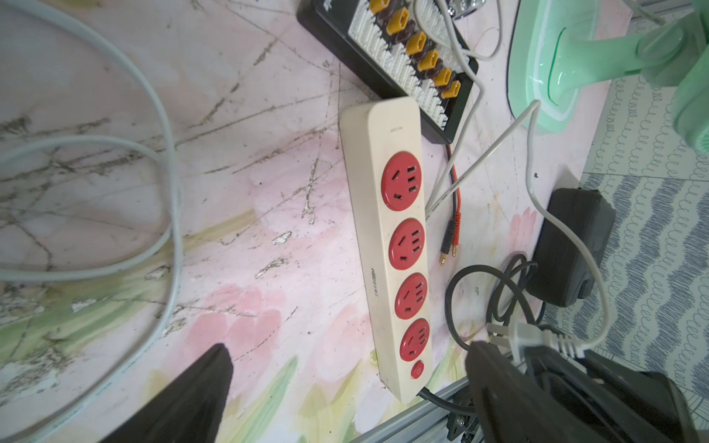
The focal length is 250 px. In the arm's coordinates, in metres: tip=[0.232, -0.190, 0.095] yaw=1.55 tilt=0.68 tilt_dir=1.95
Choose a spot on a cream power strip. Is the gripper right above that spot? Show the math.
Cream power strip: pixel (380, 128)
Going straight down, the gripper lands at: (273, 277)
Gap right in the image ≈ 0.058 m
Gap up in the image ≈ 0.085 m
Image right, in the arm's axes = (cos(yaw), sin(yaw)) = (cos(1.55), sin(1.55)) = (0.021, 1.000)
Image up, in the arm's axes = (-sin(yaw), cos(yaw)) = (-1.000, 0.021)
Move = gap right × image right + gap up × image up = 0.058 × (0.021, 1.000) + 0.085 × (-1.000, 0.021) = (-0.084, 0.060) m
Target = tip + move = (0.232, -0.190) + (-0.084, 0.060) = (0.148, -0.130) m
Distance to move = √((-0.084)² + 0.060²) = 0.103 m
Lined up (within 0.02 m)? 0.103 ≥ 0.02, so no
